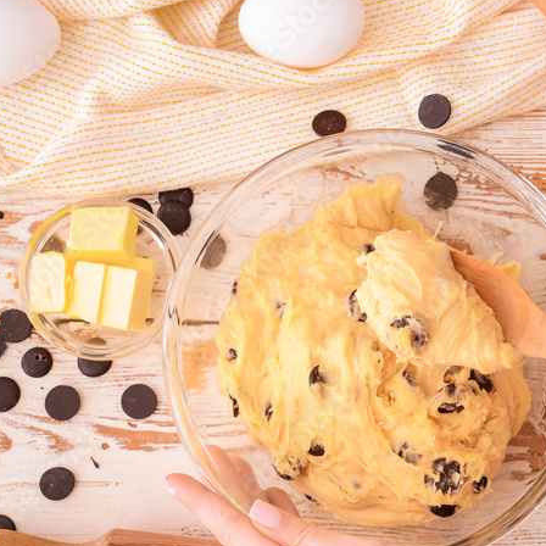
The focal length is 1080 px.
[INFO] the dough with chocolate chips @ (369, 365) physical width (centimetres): 13.7
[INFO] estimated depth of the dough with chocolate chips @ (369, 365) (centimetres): 44.8
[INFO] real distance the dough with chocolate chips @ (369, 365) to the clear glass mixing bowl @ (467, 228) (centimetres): 9.5
